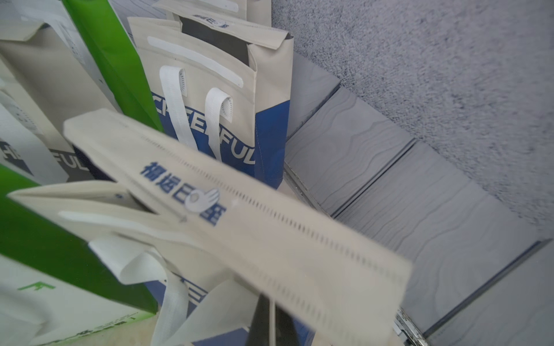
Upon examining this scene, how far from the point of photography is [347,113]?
29.5cm

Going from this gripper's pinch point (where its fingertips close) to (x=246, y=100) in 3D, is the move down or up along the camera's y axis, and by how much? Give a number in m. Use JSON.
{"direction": "up", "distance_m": 0.127}

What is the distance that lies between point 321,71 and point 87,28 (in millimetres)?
337

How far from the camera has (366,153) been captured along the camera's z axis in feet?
0.971

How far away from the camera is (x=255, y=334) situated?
6.8 centimetres

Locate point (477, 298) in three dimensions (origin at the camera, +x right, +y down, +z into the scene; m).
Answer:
(0.245, 0.128, 0.232)

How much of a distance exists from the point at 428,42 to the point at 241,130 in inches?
7.62

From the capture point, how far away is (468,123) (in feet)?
0.572

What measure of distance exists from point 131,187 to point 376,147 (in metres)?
0.288

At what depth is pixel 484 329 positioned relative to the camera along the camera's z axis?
238 millimetres

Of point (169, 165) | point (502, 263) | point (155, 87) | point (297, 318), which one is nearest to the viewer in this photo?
point (297, 318)

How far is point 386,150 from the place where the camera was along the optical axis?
0.265 metres

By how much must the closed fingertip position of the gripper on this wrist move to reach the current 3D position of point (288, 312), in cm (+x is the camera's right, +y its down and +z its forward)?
(0.5, -0.5, -2.2)

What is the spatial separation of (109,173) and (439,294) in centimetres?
39.9

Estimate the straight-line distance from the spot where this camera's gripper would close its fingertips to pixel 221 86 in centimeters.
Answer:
18.6

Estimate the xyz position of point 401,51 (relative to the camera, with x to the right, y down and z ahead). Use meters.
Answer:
(0.130, -0.125, 0.196)

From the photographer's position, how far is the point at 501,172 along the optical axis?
6.72 inches

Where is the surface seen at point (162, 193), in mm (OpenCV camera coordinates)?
(-56, 4, 97)

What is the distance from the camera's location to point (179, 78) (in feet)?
0.734

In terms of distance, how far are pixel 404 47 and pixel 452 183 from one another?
144 mm

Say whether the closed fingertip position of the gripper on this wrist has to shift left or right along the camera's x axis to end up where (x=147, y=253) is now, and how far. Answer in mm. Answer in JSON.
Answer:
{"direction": "left", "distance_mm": 76}

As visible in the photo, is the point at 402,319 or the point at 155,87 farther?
the point at 402,319

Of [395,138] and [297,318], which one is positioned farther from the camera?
[395,138]

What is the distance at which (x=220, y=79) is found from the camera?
0.646 feet

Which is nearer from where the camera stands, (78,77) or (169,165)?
(169,165)

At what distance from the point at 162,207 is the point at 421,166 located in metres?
0.273

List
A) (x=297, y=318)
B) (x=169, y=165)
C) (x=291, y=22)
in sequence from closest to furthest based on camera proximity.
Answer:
1. (x=297, y=318)
2. (x=169, y=165)
3. (x=291, y=22)
